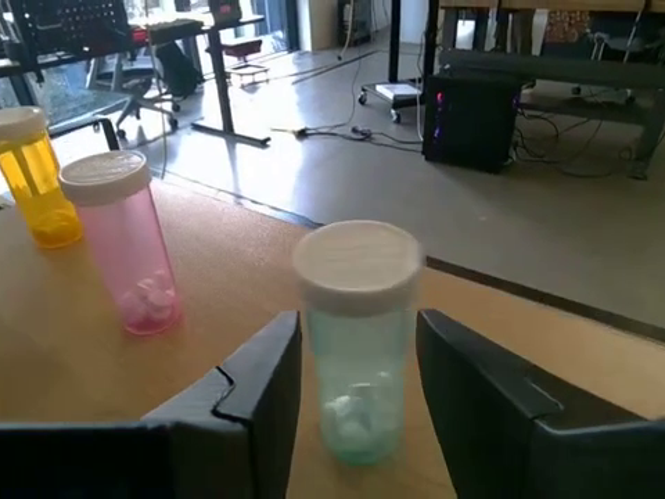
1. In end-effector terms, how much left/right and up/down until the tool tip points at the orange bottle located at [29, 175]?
left: 0.141 metres / up: 0.017 metres
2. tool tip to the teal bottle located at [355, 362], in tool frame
left: 0.004 metres / down: 0.001 metres / back: 0.014 metres
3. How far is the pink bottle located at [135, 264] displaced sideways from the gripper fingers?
left: 0.077 metres
